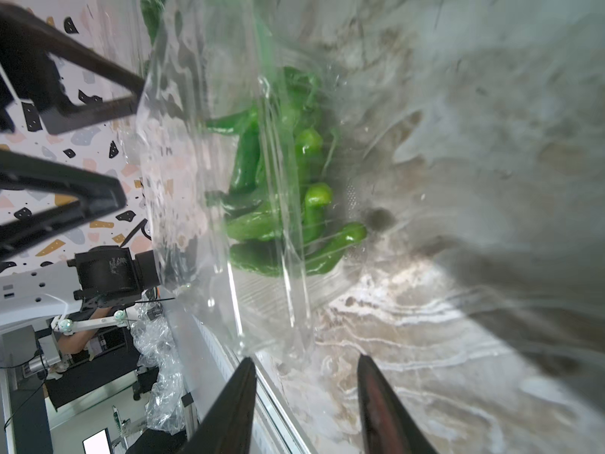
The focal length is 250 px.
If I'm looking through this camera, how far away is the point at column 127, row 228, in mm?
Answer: It's about 710 millimetres away.
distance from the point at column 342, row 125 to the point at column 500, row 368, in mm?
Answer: They're about 118 millimetres apart.
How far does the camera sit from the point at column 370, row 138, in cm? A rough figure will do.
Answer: About 12 centimetres.
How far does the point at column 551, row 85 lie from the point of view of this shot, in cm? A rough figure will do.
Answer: Approximately 7 centimetres.
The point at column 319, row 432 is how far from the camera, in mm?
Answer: Close to 209 millimetres.
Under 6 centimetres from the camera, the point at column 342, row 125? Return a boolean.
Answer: False
